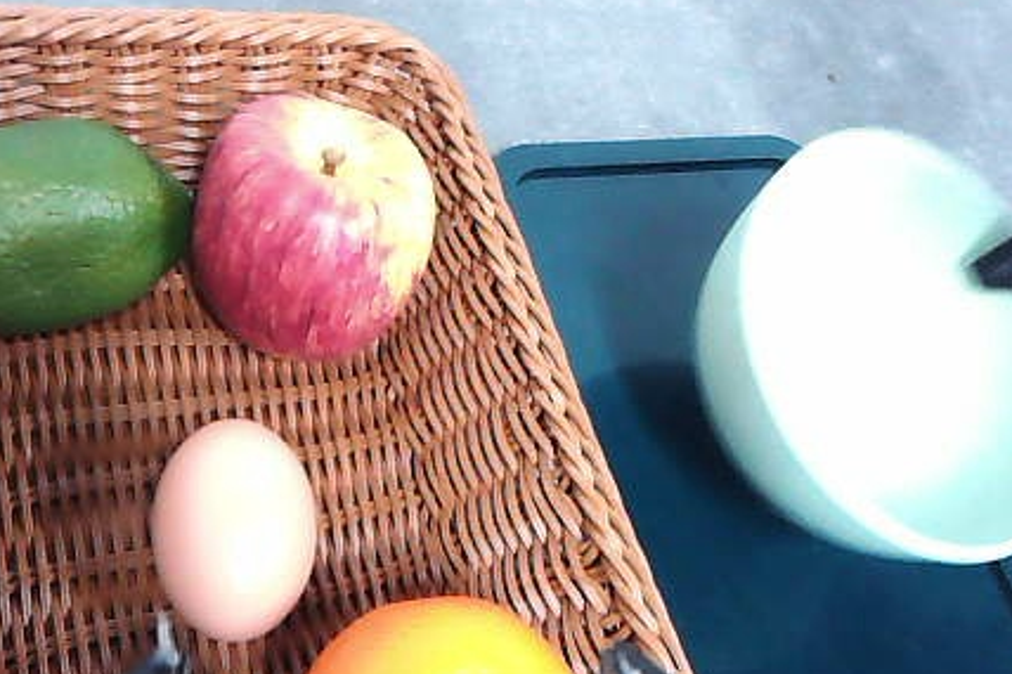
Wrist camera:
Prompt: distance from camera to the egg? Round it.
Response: 28 centimeters

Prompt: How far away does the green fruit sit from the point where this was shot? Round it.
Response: 29 centimeters

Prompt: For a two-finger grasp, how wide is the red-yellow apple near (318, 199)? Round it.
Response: 7 centimeters

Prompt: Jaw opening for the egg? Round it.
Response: 4 centimeters

